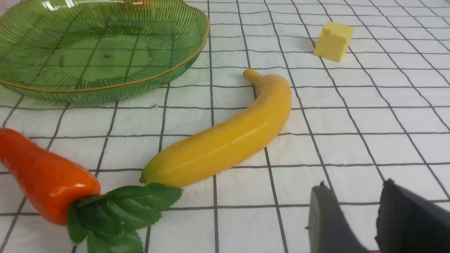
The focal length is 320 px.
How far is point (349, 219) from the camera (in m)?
0.25
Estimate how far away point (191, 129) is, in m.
0.31
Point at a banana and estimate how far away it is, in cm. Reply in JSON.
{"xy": [211, 151], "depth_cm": 24.7}
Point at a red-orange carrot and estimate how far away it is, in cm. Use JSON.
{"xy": [57, 183], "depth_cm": 21.0}
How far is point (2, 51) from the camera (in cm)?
36.1
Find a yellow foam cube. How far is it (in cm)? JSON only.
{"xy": [335, 36], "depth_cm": 39.5}
